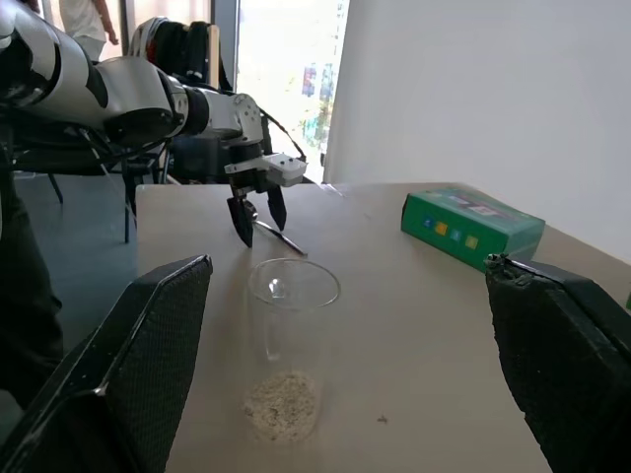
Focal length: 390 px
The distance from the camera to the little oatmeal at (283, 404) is 31.8 cm.
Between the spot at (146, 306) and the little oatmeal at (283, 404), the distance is 27.9 cm.
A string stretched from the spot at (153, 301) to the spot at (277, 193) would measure 51.5 cm.
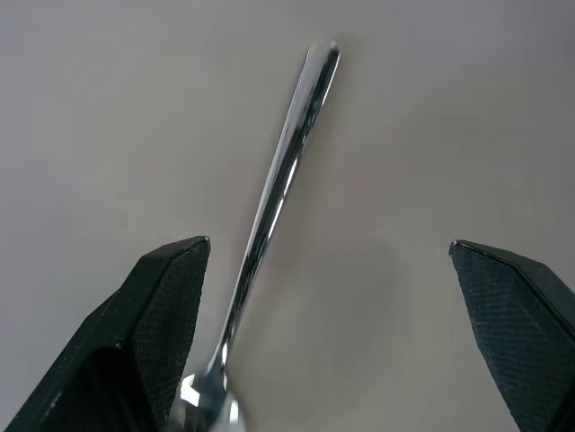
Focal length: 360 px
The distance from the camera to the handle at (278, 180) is 10.9 cm.
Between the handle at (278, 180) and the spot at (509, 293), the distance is 6.7 cm.
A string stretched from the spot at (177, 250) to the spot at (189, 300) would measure 1.3 cm.
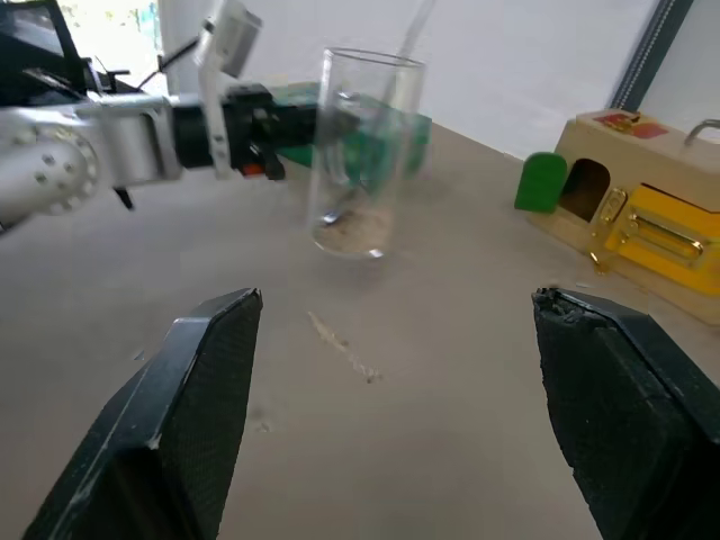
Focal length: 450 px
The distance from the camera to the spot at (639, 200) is 43.6 cm.
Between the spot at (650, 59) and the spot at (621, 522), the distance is 87.6 cm.
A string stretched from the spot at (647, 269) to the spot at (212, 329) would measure 50.0 cm.
